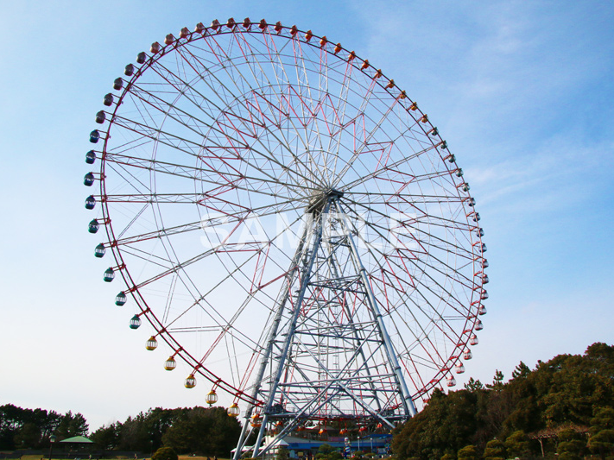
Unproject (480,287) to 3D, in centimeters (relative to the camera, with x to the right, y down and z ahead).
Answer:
(1127, 376, 3035)

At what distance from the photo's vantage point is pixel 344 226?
90.5 ft

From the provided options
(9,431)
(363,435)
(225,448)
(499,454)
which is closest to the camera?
(499,454)

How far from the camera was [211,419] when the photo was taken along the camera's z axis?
68.8 meters

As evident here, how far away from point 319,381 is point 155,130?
14.8m

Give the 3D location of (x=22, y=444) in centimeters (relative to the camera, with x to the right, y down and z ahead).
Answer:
(-4528, 3402, 7429)

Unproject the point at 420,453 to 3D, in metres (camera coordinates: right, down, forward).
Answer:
(5.81, 11.40, 23.82)

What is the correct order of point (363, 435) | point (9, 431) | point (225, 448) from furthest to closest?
1. point (9, 431)
2. point (225, 448)
3. point (363, 435)

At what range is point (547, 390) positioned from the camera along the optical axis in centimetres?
2650

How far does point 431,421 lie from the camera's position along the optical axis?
24526 mm

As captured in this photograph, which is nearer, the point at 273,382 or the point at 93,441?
the point at 273,382

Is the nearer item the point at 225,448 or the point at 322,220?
the point at 322,220

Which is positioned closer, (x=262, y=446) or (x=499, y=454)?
(x=499, y=454)

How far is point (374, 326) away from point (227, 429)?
160 ft

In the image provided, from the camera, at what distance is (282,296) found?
86.1ft

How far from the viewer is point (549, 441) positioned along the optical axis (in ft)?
81.8

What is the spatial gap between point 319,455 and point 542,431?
1454cm

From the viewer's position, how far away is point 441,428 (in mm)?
24385

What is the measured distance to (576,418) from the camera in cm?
2504

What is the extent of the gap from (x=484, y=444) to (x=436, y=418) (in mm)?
2925

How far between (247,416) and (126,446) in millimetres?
59471

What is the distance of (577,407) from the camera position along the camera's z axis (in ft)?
81.3

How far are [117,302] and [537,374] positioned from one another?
23873mm
